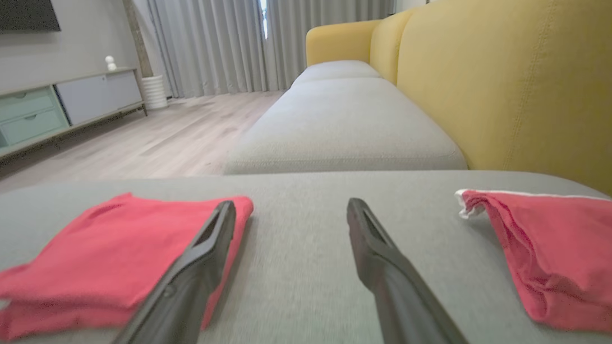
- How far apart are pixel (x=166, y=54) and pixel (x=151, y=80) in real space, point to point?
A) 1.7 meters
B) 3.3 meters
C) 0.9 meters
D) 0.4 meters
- C
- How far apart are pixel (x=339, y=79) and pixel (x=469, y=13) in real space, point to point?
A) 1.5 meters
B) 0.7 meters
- B
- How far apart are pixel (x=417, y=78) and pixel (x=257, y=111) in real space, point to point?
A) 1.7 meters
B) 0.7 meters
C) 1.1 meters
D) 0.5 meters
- A
